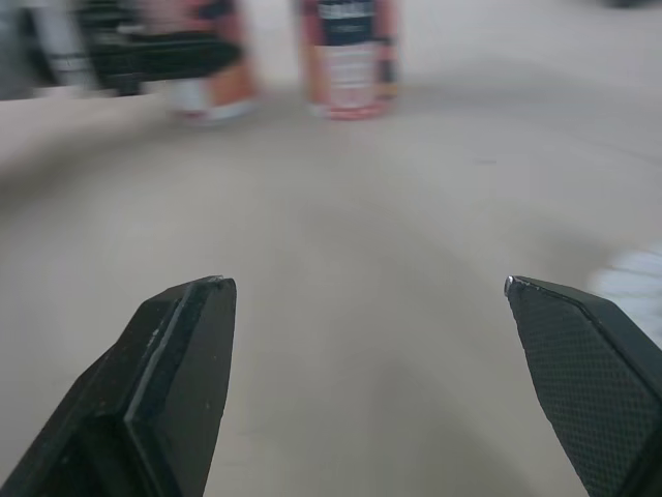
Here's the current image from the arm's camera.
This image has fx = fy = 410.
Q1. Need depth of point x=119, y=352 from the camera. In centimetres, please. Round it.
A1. ~6 cm

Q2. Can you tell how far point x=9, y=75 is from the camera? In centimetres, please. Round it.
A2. ~27 cm

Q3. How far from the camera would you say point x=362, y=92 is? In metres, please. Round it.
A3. ~0.29 m

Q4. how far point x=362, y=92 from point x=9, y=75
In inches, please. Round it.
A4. ~9 in

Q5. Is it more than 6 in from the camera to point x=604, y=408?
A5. no

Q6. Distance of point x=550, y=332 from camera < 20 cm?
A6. yes

